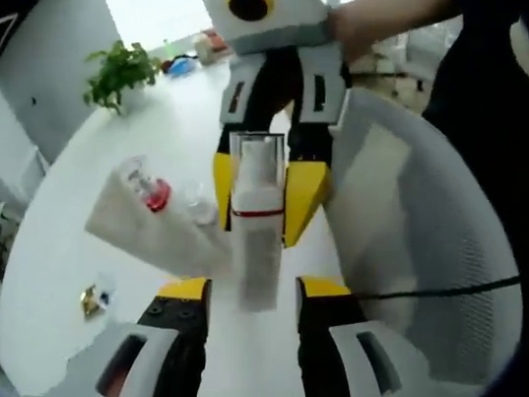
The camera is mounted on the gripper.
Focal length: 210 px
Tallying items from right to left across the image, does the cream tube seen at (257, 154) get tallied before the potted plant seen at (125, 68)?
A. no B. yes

B

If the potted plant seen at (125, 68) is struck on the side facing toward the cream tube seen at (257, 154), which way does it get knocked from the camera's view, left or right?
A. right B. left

B

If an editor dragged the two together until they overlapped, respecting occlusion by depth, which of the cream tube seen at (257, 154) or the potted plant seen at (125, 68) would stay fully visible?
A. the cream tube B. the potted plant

A

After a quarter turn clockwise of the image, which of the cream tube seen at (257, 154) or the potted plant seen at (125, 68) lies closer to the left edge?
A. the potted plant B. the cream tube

B

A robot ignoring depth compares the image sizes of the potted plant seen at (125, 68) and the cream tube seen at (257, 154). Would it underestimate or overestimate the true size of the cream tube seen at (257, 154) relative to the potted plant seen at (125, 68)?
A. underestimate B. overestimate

B

